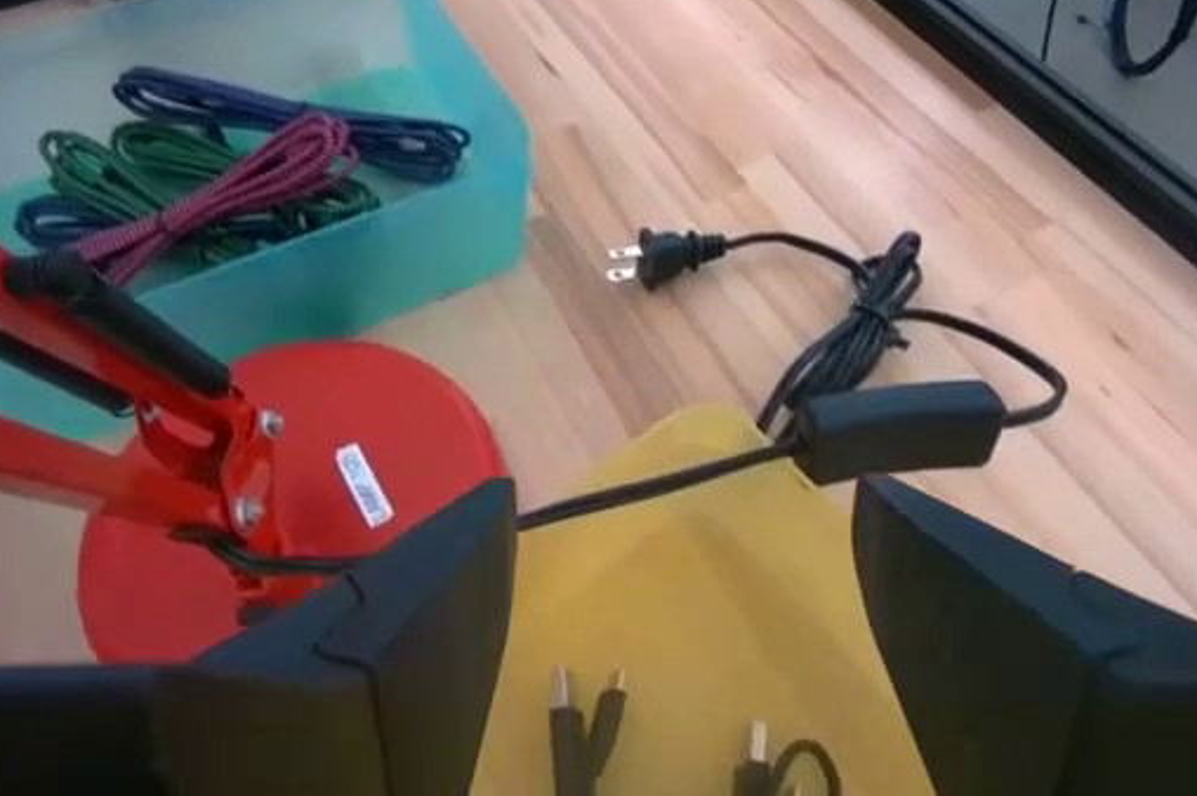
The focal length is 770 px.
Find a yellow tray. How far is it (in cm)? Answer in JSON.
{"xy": [689, 587], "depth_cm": 26.9}
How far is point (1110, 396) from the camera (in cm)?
31.2
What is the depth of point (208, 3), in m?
0.370
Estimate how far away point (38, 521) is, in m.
0.284
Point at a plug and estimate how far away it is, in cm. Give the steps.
Position in the image: (668, 253)
Edge pixels: (609, 256), (706, 262)
Apparent size = sqrt((706 - 609)^2 + (262 - 256)^2) = 97 px
True size ≈ 4.4 cm
Distance from the camera = focal length * true size / apparent size = 770 * 4.4 / 97 = 34.9 cm
